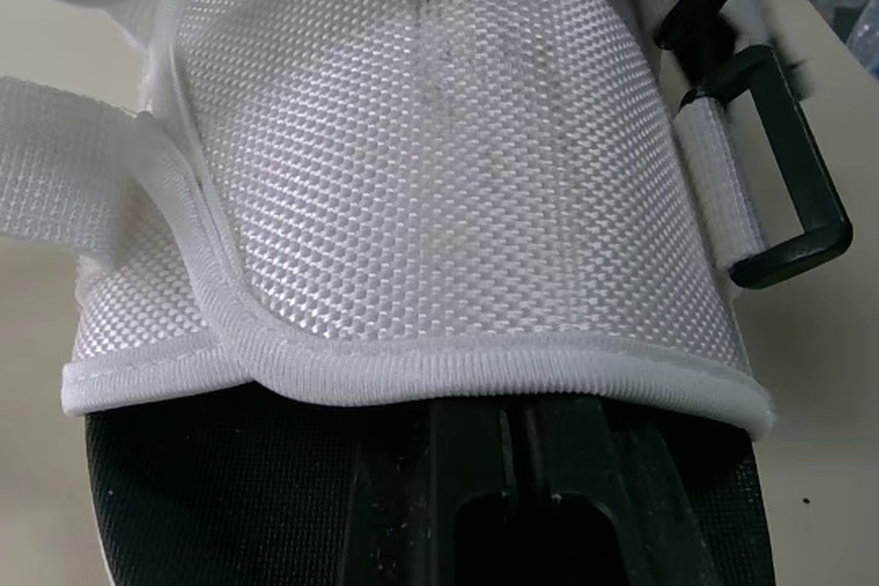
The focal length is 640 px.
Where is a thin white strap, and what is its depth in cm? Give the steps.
Pixel: (733, 228)
Edges: (693, 101), (742, 258)
Size in the image = sqrt((742 - 693)^2 + (258 - 101)^2) = 164 px
Real size: about 2.6 cm
Depth = focal length * real size / size in the image = 640 * 2.6 / 164 = 10.1 cm
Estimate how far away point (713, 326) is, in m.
0.082
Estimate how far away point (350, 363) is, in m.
0.070
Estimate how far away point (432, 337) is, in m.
0.068
